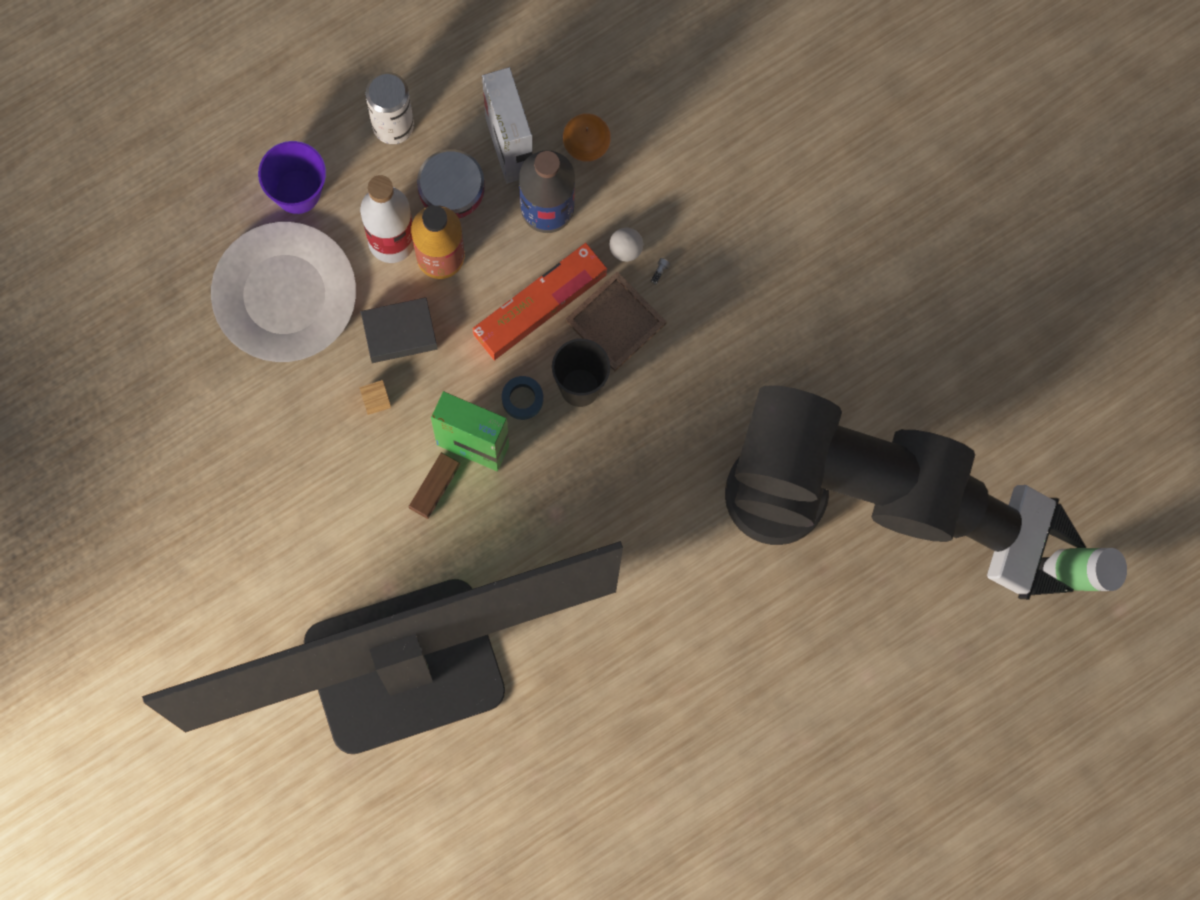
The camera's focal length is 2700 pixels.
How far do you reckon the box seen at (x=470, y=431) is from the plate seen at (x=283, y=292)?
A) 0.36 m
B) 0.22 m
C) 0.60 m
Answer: A
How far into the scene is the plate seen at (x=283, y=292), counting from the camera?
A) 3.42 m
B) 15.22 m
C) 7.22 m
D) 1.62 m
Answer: A
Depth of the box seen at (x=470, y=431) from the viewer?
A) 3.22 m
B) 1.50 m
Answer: A
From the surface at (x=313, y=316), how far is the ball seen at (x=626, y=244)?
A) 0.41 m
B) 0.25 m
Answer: A
